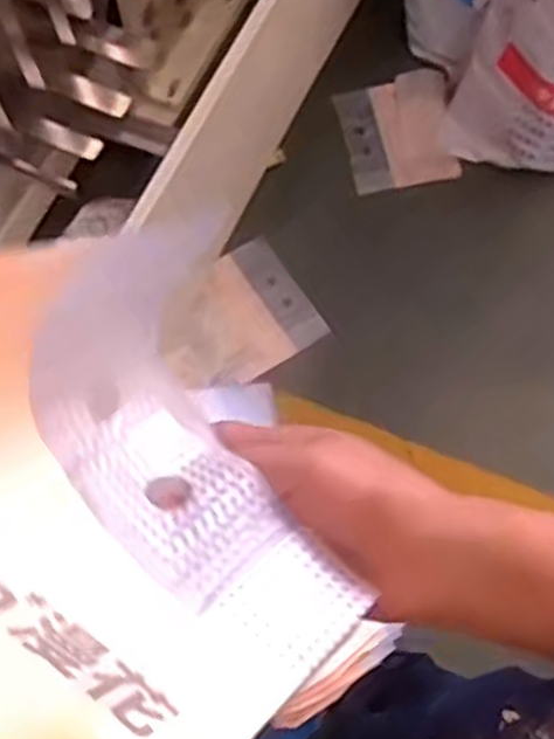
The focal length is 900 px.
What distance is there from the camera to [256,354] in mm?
1571

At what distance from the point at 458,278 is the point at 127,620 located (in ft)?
4.665

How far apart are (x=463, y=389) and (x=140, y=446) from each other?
4.506 feet

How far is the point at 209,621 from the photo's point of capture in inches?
12.83

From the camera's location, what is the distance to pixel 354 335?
172.1 centimetres

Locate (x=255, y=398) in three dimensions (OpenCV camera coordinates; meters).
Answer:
(-0.016, 0.025, 0.720)

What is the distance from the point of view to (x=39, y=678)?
26.0 cm

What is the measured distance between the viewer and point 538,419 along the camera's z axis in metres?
1.659

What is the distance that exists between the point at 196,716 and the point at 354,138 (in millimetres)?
1496

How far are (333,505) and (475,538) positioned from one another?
0.059 m

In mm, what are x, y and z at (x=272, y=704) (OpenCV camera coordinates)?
(-1, 116, 303)

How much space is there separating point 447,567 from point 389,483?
42mm

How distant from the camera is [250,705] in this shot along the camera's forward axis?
0.973ft

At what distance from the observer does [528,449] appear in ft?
5.490

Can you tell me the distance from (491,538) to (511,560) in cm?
1.2

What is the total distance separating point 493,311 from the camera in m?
1.653

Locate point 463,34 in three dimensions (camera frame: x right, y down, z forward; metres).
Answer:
(0.337, -0.595, 1.652)

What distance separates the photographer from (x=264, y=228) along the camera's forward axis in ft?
5.482
